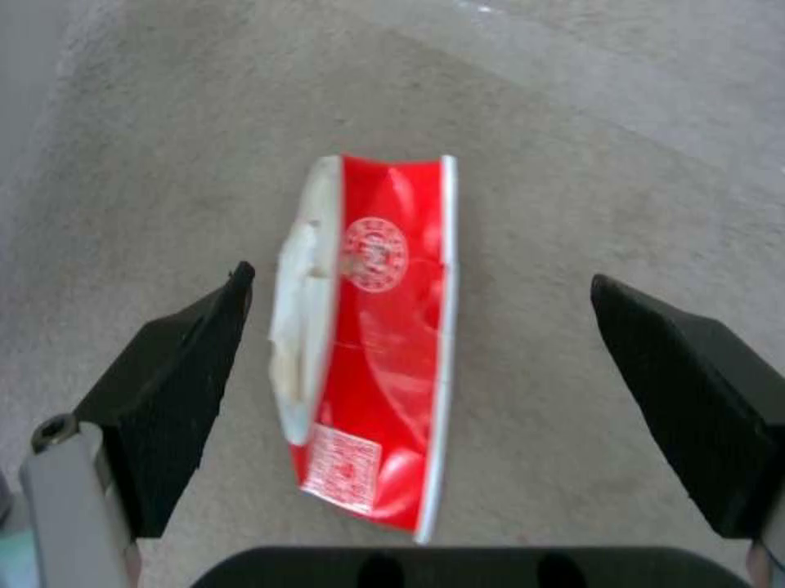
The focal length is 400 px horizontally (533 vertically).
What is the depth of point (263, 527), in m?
0.216
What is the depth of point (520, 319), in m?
0.237
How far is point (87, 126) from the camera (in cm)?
29.8
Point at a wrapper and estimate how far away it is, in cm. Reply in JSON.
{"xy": [377, 343], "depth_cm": 21.5}
